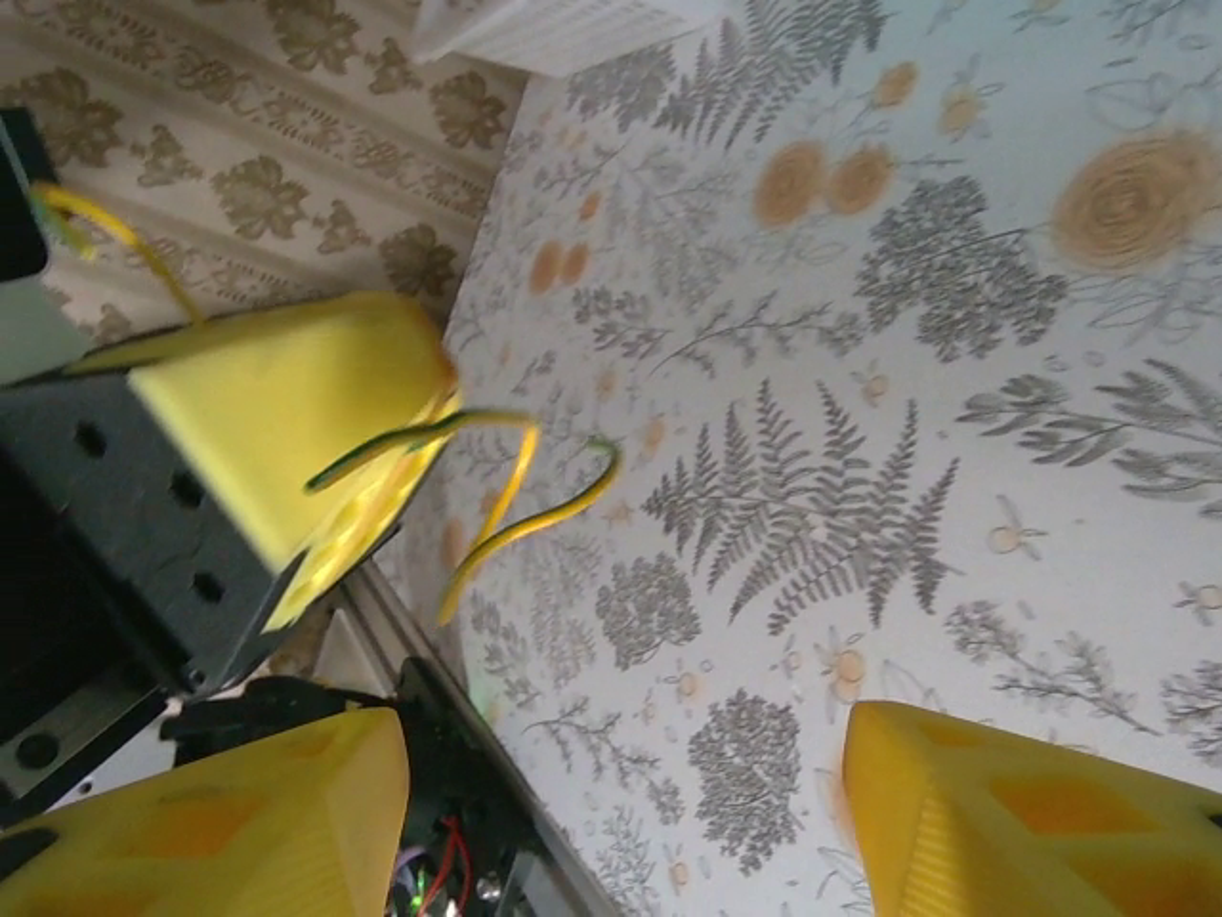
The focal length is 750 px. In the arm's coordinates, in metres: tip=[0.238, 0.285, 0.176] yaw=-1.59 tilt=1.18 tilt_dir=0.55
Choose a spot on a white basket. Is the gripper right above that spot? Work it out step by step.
White basket: at (541, 37)
Spot straight below the gripper: (1143, 770)
Error right in the picture ≈ -0.169 m
Error up in the picture ≈ 0.407 m
Picture right, in the arm's axes = (cos(yaw), sin(yaw)) = (cos(-1.59), sin(-1.59)) = (-0.019, -1.000)
Picture up, in the arm's axes = (-sin(yaw), cos(yaw)) = (1.000, -0.019)
Move = error right × picture right + error up × picture up = -0.169 × (-0.019, -1.000) + 0.407 × (1.000, -0.019) = (0.410, 0.161) m
New position = tip + move = (0.238, 0.285) + (0.410, 0.161) = (0.648, 0.446) m
Distance to move = √(0.410² + 0.161²) = 0.440 m
Lined up (within 0.02 m)? 0.440 ≥ 0.02, so no
